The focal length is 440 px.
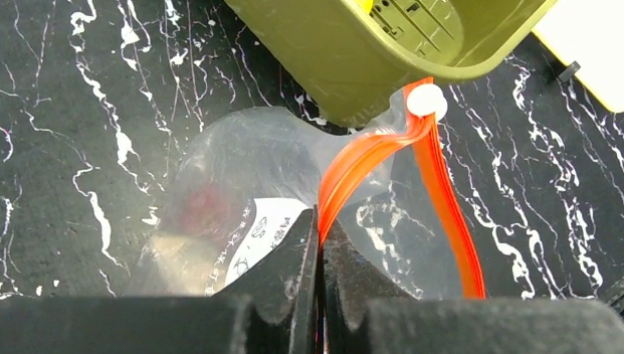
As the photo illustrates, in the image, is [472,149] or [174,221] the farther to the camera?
[472,149]

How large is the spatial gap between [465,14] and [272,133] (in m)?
0.293

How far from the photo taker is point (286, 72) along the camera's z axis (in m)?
0.451

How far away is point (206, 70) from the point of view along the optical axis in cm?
42.2

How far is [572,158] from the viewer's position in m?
0.564

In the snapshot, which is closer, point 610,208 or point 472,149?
point 472,149

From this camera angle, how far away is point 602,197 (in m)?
0.565

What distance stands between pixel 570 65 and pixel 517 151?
146 millimetres

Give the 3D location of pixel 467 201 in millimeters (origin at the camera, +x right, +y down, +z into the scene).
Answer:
(177, 28, 487)

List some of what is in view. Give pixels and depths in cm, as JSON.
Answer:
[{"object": "bag", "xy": [209, 212], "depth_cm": 38.6}]

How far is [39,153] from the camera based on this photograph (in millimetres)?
355

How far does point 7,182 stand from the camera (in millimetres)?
342

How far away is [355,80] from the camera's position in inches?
14.12

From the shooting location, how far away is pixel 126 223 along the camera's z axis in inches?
14.32

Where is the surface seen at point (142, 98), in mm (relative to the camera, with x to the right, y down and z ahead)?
(-153, -71, 394)

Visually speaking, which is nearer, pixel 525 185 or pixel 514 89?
pixel 525 185

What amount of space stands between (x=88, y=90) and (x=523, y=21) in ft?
1.269

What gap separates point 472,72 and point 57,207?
13.22 inches
